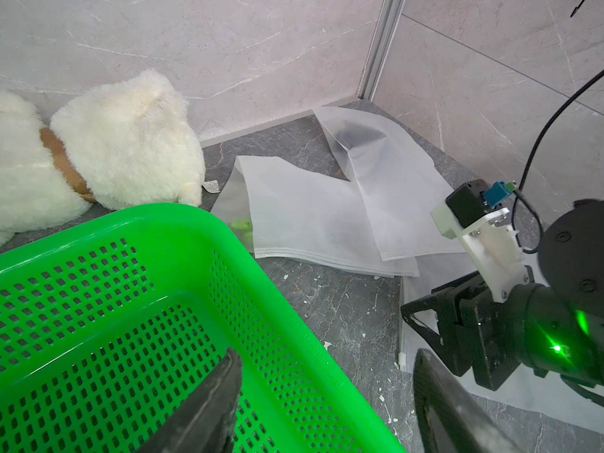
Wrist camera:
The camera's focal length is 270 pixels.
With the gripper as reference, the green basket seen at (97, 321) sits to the left.
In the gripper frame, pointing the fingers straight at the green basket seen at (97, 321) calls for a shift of 0.211 m left and 0.100 m down.
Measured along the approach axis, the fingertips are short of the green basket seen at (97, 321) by 0.116 m.
